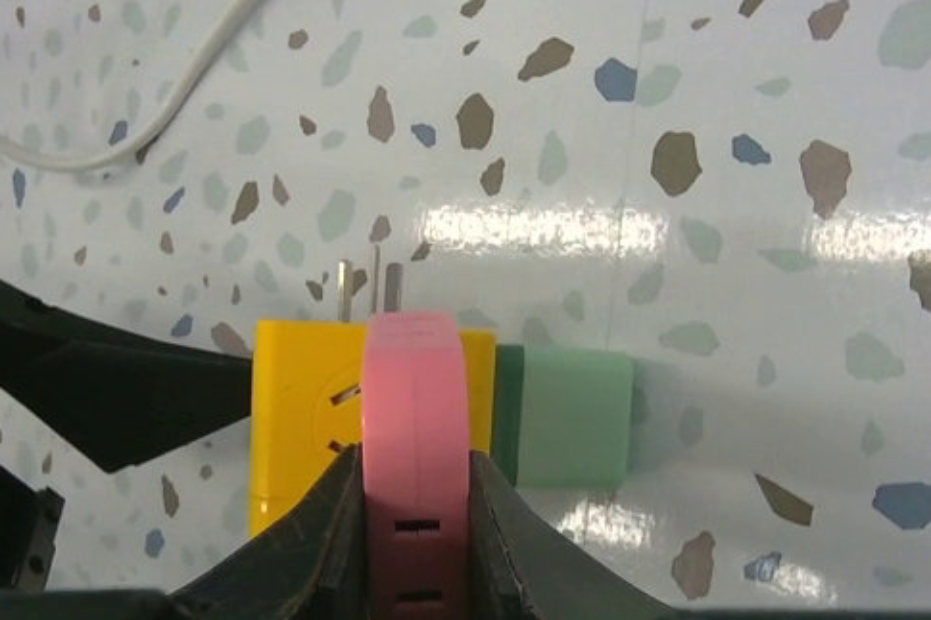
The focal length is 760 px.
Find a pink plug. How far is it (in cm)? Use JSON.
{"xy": [419, 482], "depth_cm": 11.6}
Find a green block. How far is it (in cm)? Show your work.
Location: (572, 417)
Edges: (558, 487), (566, 349)
Span in the image = √((566 - 558)² + (487 - 349)²) = 138 px
Actual span ≈ 3.9 cm
Distance from the camera = focal length × actual span / span in the image = 760 × 3.9 / 138 = 21.5 cm
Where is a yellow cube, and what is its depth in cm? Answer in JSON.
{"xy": [300, 425], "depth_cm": 17.9}
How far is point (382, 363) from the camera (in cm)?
12.0
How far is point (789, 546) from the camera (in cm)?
20.8
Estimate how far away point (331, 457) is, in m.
0.181
